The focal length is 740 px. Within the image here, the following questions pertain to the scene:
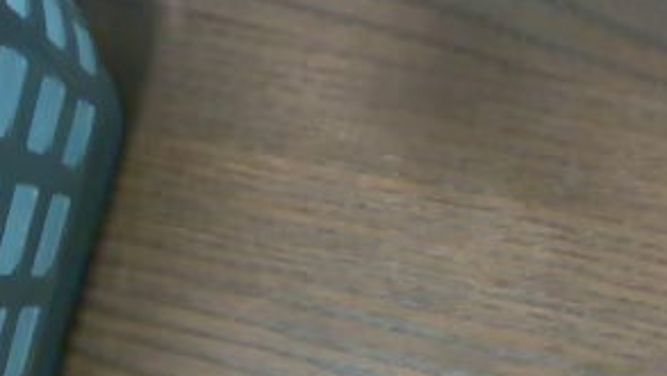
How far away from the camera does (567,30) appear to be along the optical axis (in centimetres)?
28.5

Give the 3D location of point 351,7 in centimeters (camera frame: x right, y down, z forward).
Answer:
(0.8, -7.0, 30.2)

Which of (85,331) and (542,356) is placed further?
(85,331)

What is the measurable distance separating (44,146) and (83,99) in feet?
0.086

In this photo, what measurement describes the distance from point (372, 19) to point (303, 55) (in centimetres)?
3.0

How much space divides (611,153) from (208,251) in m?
0.159

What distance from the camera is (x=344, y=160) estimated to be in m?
0.291

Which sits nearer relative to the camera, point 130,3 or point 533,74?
point 533,74

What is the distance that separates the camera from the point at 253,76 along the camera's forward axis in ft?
0.996

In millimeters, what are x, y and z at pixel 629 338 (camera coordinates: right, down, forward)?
(110, 56, 259)

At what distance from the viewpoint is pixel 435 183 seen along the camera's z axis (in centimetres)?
28.3

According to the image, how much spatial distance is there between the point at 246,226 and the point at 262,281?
2.2 cm

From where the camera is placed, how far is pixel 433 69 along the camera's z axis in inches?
11.47

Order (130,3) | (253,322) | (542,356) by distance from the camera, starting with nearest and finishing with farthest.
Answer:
1. (542,356)
2. (253,322)
3. (130,3)

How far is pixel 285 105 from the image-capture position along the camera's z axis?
29.9 centimetres

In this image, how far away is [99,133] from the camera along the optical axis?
27.3 centimetres

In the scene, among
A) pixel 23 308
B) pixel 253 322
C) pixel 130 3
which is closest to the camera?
pixel 23 308

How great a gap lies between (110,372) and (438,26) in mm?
183

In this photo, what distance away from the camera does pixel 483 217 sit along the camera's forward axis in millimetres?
277

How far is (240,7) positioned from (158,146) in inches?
2.49

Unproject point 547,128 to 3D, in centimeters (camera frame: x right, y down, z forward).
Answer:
(8.2, -2.3, 27.9)

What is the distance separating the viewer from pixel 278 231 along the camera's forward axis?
29.1 centimetres

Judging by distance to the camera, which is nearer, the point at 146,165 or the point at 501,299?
the point at 501,299
